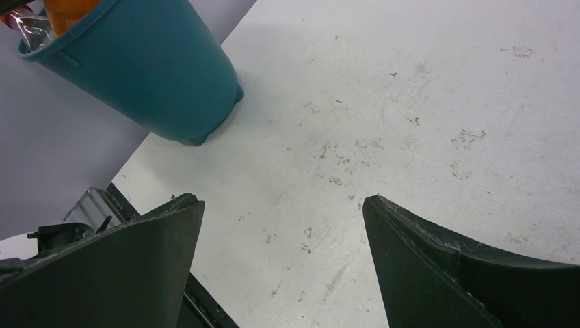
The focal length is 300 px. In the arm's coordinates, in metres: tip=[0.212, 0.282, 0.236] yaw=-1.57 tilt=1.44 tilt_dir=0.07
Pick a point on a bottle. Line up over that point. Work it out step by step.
Bottle: at (69, 16)
Going straight down, the gripper lands at: (376, 279)
Gap right in the picture ≈ -0.281 m
Gap up in the picture ≈ 0.289 m
Picture right, in the arm's axes = (cos(yaw), sin(yaw)) = (cos(-1.57), sin(-1.57)) = (0.001, -1.000)
Picture up, in the arm's axes = (-sin(yaw), cos(yaw)) = (1.000, 0.001)
Move = gap right * picture right + gap up * picture up = -0.281 * (0.001, -1.000) + 0.289 * (1.000, 0.001) = (0.289, 0.281) m
New position = tip + move = (0.212, 0.282) + (0.289, 0.281) = (0.501, 0.563) m
Length of the move = sqrt(0.289^2 + 0.281^2) = 0.403 m
Lined up already (within 0.02 m)? 0.403 >= 0.02, so no
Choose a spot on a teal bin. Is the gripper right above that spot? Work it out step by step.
Teal bin: at (139, 54)
Going straight down, the gripper lands at: (376, 279)
Gap right in the picture ≈ -0.211 m
Gap up in the picture ≈ 0.249 m
Picture right, in the arm's axes = (cos(yaw), sin(yaw)) = (cos(-1.57), sin(-1.57)) = (0.001, -1.000)
Picture up, in the arm's axes = (-sin(yaw), cos(yaw)) = (1.000, 0.001)
Move = gap right * picture right + gap up * picture up = -0.211 * (0.001, -1.000) + 0.249 * (1.000, 0.001) = (0.249, 0.211) m
New position = tip + move = (0.212, 0.282) + (0.249, 0.211) = (0.461, 0.493) m
Length of the move = sqrt(0.249^2 + 0.211^2) = 0.326 m
Lined up (within 0.02 m)? 0.326 >= 0.02, so no
